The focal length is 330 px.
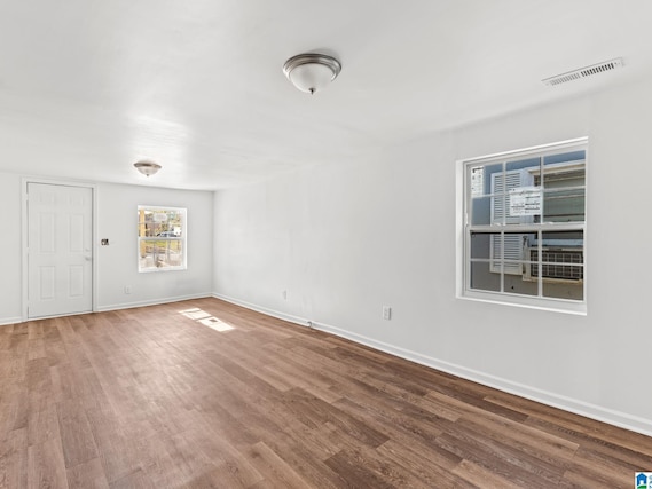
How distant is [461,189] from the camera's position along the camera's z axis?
329 centimetres

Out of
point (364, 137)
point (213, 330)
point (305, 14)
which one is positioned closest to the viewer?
point (305, 14)

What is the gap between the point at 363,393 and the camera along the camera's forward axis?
9.24 ft

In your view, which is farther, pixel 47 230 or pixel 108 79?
pixel 47 230

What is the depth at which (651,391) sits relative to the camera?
2.29m

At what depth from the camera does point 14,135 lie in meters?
3.07

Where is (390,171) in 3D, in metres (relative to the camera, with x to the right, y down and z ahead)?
(0.72, -0.83, 3.77)

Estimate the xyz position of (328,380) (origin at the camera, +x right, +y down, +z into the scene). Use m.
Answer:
(0.02, 1.26, 3.05)

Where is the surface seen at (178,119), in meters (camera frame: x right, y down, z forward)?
(-1.26, -1.06, 2.75)

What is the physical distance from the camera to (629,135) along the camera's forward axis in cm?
238

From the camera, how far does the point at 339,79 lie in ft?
7.01

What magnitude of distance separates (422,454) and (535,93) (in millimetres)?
2555

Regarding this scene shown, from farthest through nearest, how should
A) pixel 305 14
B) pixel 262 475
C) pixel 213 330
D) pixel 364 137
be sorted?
pixel 213 330
pixel 364 137
pixel 262 475
pixel 305 14

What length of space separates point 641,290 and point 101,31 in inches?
141

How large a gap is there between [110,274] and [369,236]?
4822 mm

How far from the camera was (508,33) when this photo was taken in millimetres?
1693

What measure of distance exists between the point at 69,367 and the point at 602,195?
16.3 feet

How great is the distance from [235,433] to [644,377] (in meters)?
2.78

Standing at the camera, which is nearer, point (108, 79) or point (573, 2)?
point (573, 2)

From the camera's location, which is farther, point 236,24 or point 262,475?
point 262,475

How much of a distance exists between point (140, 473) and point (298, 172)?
3.98 metres

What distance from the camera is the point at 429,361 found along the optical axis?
3.42 meters

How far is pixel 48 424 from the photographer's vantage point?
2.26m
